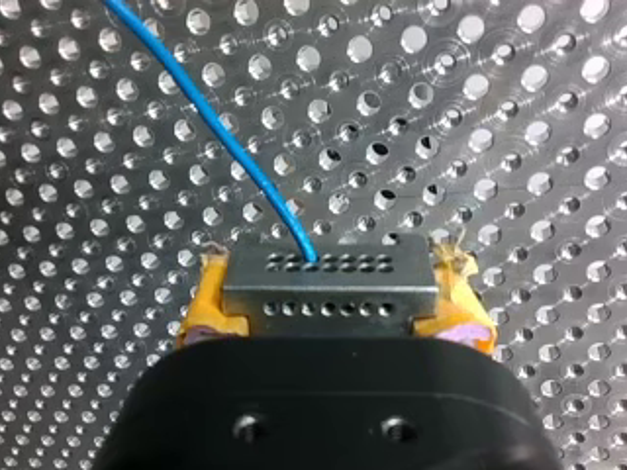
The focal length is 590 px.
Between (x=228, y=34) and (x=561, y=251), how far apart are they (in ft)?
0.52

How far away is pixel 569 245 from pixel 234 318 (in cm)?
16.4

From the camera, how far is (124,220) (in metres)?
0.28

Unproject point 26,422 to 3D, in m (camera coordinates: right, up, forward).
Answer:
(-0.181, -0.118, 0.376)

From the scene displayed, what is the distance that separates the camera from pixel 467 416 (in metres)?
0.07

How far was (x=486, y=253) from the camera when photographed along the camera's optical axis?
0.24 m

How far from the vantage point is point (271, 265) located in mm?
124

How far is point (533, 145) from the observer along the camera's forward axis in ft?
0.71

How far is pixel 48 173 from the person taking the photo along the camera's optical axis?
10.99 inches

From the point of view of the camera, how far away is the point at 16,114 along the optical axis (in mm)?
270

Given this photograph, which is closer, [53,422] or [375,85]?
[375,85]

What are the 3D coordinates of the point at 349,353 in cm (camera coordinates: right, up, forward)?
(0.5, -1.7, 8.3)

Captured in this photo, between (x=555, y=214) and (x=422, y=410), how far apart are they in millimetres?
177

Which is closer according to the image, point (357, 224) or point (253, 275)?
point (253, 275)

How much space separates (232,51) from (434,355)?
17.9cm

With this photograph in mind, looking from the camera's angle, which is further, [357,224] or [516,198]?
[357,224]

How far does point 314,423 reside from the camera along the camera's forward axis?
0.07 meters
